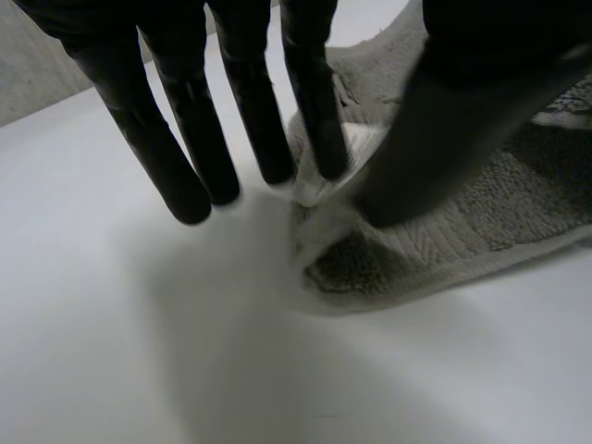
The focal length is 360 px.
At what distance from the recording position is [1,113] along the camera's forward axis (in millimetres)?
501

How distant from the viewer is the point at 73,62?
537 mm

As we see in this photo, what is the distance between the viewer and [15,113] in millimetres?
509

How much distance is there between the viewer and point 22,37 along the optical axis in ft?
1.609

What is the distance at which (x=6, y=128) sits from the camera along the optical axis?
476mm
